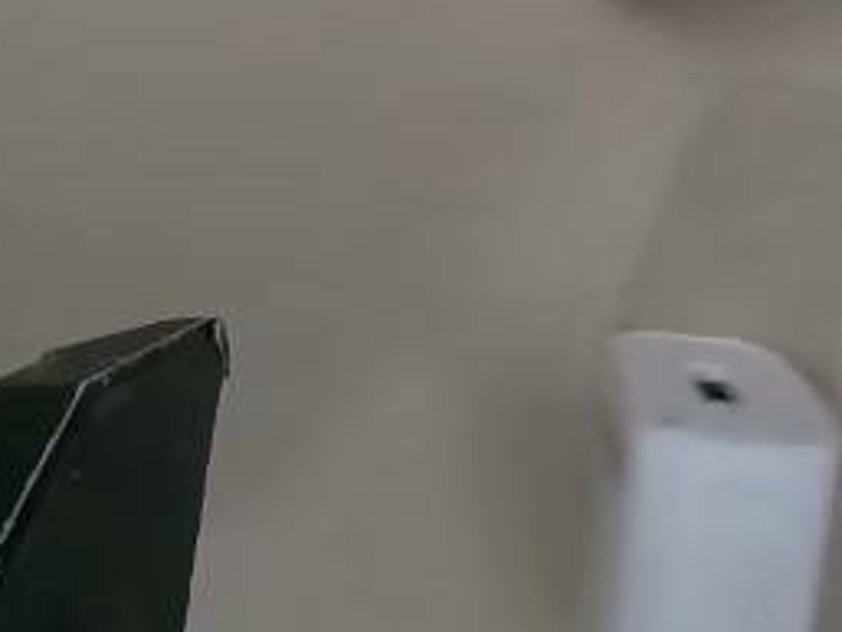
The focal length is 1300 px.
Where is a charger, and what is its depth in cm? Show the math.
Location: (712, 577)
Edge pixels: (608, 590), (817, 598)
Size in the image = √((817 − 608)² + (598 − 590)²) = 209 px
True size ≈ 2.4 cm
Distance from the camera = focal length × true size ÷ size in the image = 1300 × 2.4 ÷ 209 = 14.9 cm
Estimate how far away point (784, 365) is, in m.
0.167
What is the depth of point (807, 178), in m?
0.170
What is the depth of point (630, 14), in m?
0.161
